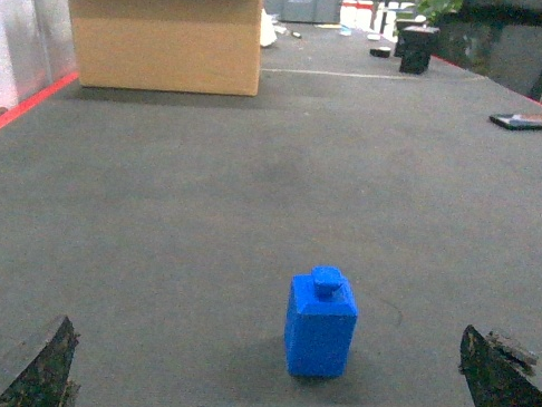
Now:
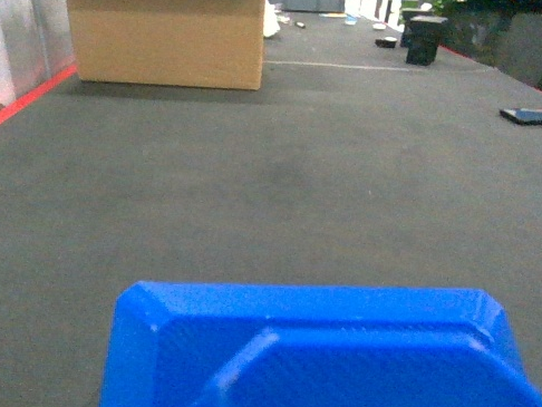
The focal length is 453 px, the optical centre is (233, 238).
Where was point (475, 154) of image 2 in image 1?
[465, 156]
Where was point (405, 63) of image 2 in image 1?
[398, 71]
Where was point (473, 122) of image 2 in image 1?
[464, 127]
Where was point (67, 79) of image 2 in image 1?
[68, 85]
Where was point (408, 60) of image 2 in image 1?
[402, 69]
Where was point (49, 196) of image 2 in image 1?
[52, 193]
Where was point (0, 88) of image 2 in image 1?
[4, 93]
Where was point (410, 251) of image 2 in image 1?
[401, 245]
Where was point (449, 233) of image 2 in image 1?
[439, 229]
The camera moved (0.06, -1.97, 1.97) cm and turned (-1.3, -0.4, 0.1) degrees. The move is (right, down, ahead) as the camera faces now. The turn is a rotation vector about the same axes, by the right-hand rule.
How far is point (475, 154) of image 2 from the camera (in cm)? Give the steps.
In image 1: (465, 156)
Lens distortion: small
Without the rotation = (465, 156) rotated by (1.3, 0.4, -0.1) degrees = (470, 145)
Shift in y = 145 - 154 = -9 px, too small to triangulate
Depth by eye ≈ 81.2 cm
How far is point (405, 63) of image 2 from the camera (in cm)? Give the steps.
In image 1: (398, 71)
Lens distortion: small
Without the rotation = (398, 71) rotated by (1.3, 0.4, -0.1) degrees = (403, 58)
Shift in y = 58 - 63 = -5 px, too small to triangulate
Depth by eye ≈ 150.9 cm
